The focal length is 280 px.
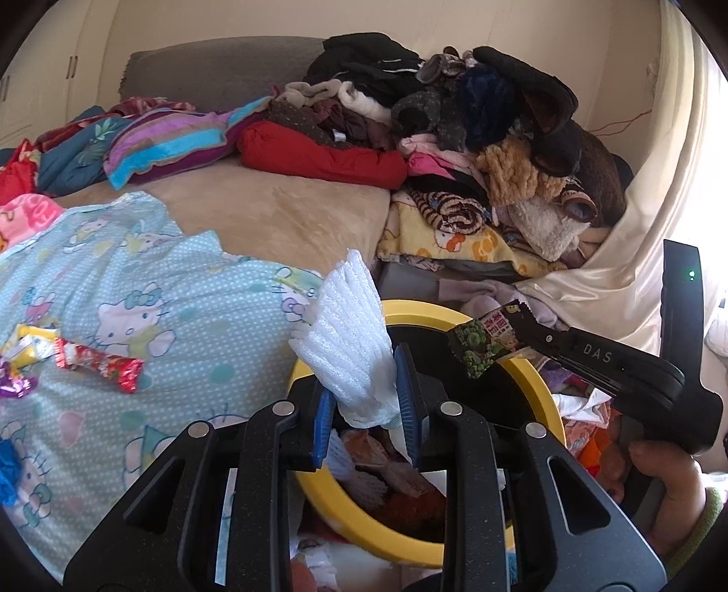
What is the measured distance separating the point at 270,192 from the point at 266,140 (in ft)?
0.690

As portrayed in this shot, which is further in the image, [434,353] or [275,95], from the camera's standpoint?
[275,95]

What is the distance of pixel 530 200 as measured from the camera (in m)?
0.703

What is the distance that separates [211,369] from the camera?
20.8 cm

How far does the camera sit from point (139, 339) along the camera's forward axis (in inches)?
8.03

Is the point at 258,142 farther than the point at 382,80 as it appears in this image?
No

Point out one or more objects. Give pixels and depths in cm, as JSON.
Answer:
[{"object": "bedsheet", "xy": [150, 273], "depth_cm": 26.3}]

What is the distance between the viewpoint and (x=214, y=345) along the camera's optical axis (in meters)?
0.226

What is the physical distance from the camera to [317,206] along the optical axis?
573 millimetres

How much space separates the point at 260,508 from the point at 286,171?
788 mm

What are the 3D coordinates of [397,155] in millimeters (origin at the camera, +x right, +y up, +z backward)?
(107, 421, -803)

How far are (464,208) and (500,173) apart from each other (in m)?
0.153

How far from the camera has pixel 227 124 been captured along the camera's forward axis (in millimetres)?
684

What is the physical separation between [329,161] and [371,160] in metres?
0.128

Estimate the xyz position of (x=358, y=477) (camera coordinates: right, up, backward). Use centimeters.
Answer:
(-0.7, -26.1, -32.9)

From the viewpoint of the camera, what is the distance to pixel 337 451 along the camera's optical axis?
0.313 metres

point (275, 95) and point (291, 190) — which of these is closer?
point (291, 190)

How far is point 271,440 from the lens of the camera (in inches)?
2.42
